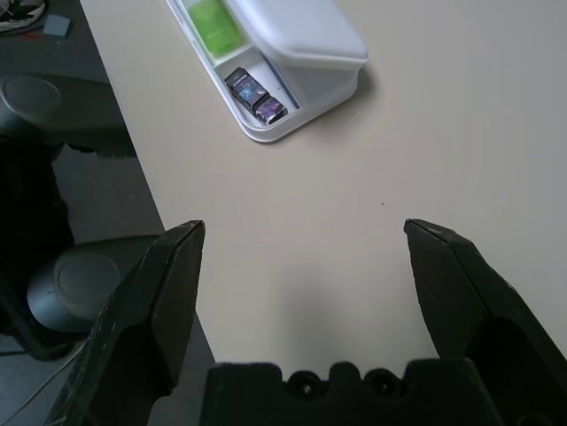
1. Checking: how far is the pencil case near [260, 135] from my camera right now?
233 mm
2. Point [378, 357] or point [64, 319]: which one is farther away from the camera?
point [64, 319]
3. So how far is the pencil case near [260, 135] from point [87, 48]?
1334 mm
